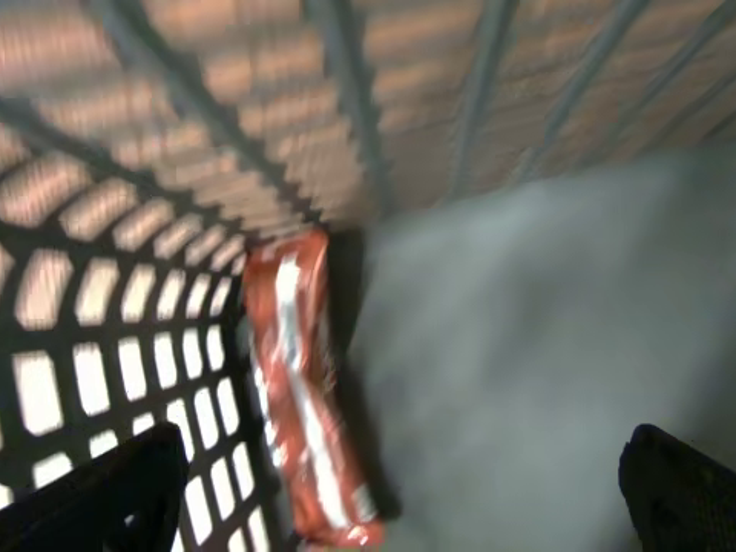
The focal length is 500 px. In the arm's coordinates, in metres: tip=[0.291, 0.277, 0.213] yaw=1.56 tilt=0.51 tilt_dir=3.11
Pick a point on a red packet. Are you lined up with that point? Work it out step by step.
Red packet: pixel (308, 390)
Spot straight below the gripper: (393, 352)
Gap right in the image ≈ -0.043 m
Gap up in the image ≈ -0.016 m
Image right, in the arm's axes = (cos(yaw), sin(yaw)) = (cos(1.56), sin(1.56)) = (0.011, 1.000)
Image up, in the arm's axes = (-sin(yaw), cos(yaw)) = (-1.000, 0.011)
Move = gap right · image right + gap up · image up = -0.043 · (0.011, 1.000) + (-0.016) · (-1.000, 0.011) = (0.016, -0.043) m
Target = tip + move = (0.291, 0.277) + (0.016, -0.043) = (0.307, 0.234) m
Distance to move = √(0.016² + (-0.043)²) = 0.046 m
Lined up (within 0.02 m)? 0.046 ≥ 0.02, so no
